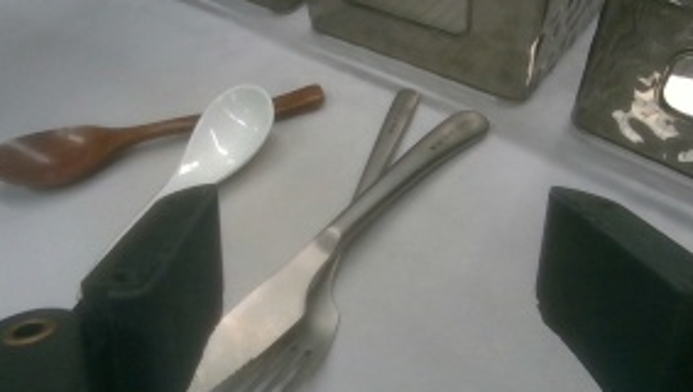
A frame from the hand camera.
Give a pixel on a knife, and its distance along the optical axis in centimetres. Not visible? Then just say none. x=353, y=221, 23.3 cm
